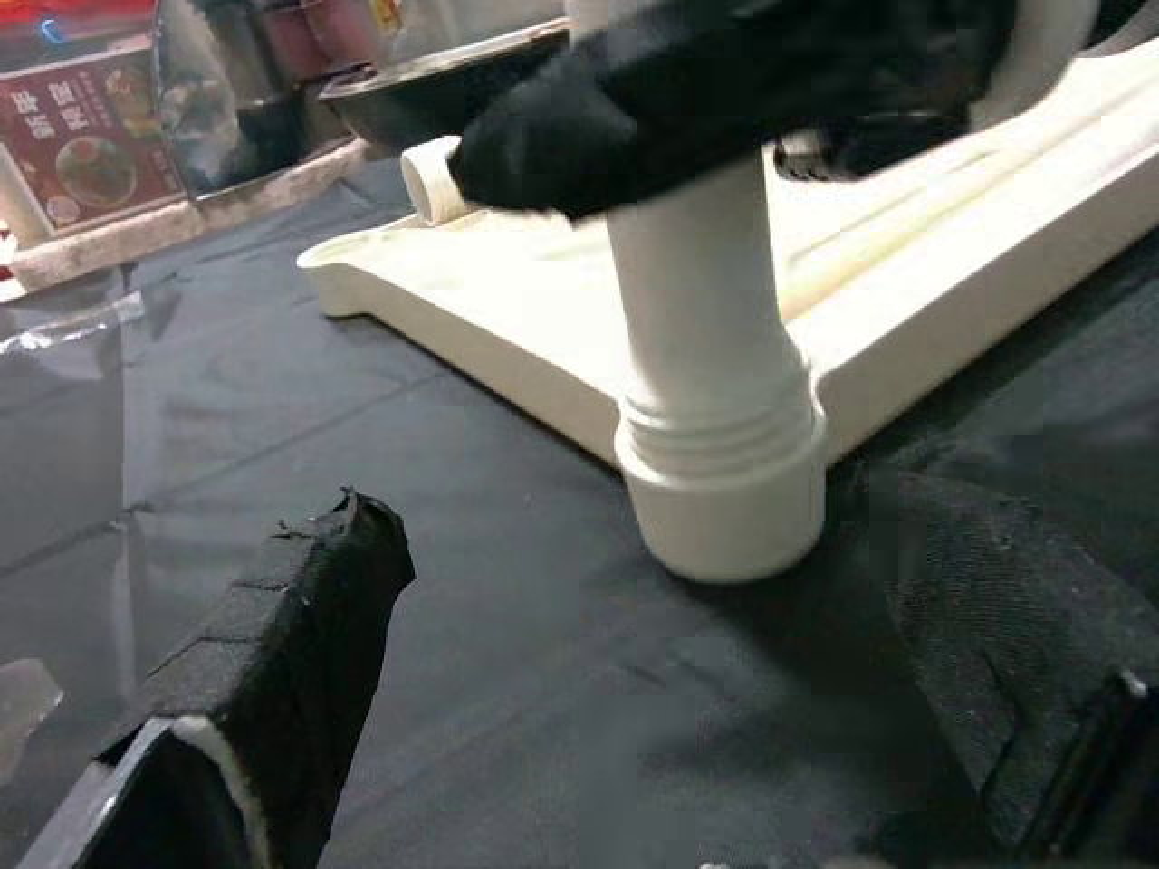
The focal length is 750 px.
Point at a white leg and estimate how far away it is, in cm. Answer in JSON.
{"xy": [721, 424], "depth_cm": 16.3}
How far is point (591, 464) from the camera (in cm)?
25.2
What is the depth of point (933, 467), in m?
0.206
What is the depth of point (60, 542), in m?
0.288
